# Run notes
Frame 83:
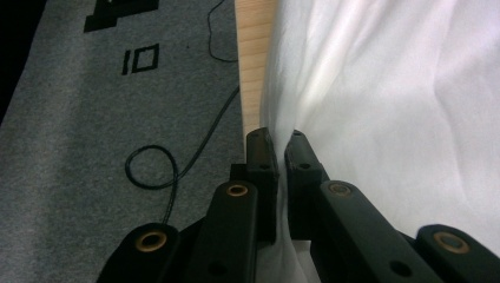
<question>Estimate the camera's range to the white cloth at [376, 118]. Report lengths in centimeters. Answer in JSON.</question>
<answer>{"value_cm": 14.0}</answer>
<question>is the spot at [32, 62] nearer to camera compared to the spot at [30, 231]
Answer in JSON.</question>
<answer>{"value": false}</answer>
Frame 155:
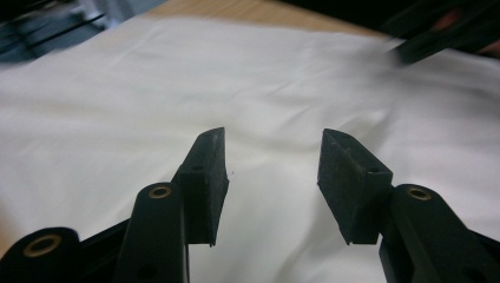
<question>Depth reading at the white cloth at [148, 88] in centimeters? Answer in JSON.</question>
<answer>{"value_cm": 33.1}</answer>
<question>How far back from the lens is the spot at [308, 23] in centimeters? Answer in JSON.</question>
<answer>{"value_cm": 42.3}</answer>
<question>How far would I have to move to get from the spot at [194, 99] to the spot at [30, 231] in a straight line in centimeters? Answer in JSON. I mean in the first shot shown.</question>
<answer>{"value_cm": 61.7}</answer>
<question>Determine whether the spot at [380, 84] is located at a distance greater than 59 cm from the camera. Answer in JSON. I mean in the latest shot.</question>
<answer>{"value": false}</answer>
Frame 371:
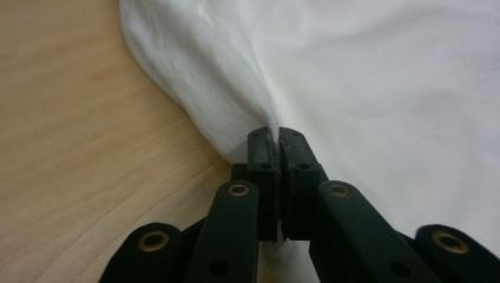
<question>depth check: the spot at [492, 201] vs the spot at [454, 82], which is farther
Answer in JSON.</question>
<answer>{"value": "spot at [454, 82]"}</answer>
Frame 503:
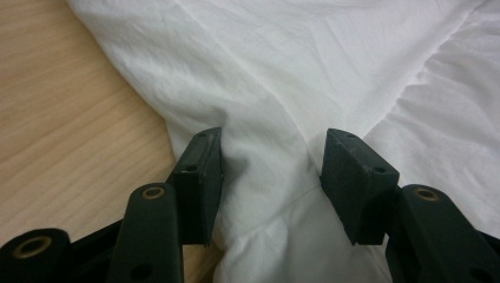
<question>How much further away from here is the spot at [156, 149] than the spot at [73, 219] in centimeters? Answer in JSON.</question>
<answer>{"value_cm": 2.1}</answer>
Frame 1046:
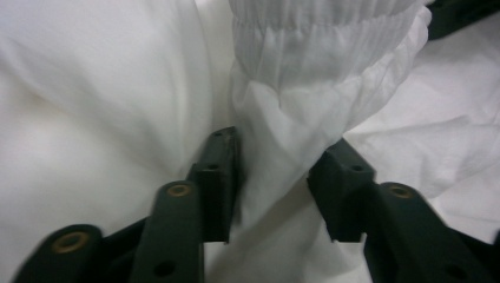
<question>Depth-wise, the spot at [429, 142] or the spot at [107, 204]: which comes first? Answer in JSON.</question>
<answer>{"value": "spot at [107, 204]"}</answer>
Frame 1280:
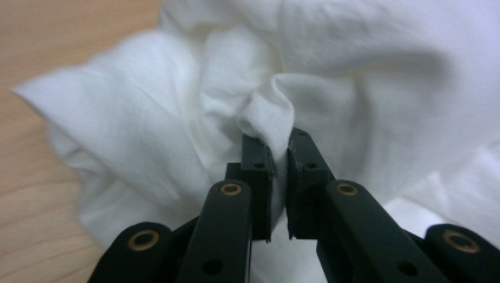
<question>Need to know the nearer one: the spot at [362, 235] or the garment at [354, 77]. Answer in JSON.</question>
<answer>{"value": "spot at [362, 235]"}</answer>
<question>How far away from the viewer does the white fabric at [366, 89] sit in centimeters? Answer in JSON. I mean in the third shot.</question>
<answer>{"value_cm": 18.0}</answer>
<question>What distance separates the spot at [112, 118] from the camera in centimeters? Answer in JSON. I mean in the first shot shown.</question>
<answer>{"value_cm": 85.0}</answer>
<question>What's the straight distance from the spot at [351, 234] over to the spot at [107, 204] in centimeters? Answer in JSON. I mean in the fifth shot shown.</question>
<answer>{"value_cm": 9.1}</answer>
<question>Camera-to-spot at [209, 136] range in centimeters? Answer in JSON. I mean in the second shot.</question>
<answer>{"value_cm": 9.9}</answer>
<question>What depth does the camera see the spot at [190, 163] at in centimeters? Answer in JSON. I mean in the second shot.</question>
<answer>{"value_cm": 7.9}</answer>
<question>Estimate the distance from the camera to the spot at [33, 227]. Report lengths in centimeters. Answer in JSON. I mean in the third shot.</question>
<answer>{"value_cm": 12.2}</answer>
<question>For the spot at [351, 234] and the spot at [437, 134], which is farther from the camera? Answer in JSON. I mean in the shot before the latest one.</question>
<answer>{"value": "spot at [437, 134]"}</answer>
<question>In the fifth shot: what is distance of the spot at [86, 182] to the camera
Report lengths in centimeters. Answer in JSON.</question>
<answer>{"value_cm": 11.9}</answer>
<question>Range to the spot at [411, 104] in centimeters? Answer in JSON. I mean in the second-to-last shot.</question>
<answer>{"value_cm": 16.2}</answer>
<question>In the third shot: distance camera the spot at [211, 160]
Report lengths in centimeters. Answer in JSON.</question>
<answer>{"value_cm": 15.0}</answer>
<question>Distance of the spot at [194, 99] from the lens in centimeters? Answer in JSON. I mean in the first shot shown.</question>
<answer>{"value_cm": 82.9}</answer>
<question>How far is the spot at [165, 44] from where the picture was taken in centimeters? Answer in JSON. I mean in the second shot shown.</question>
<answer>{"value_cm": 39.2}</answer>
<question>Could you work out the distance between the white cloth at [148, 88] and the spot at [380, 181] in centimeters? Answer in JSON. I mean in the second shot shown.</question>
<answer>{"value_cm": 31.9}</answer>
